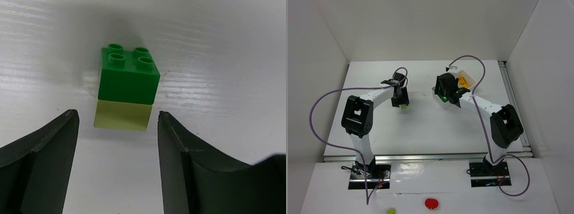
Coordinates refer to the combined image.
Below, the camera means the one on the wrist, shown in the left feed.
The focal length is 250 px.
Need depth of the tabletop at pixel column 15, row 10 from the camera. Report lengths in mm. ~140 millimeters
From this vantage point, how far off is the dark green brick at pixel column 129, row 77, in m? ~0.128 meters
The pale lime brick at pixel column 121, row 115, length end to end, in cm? ~3.0 centimeters
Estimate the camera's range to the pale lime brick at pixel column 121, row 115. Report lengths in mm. ~140 millimeters
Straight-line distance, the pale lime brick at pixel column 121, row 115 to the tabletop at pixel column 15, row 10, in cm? ~8.3 centimeters
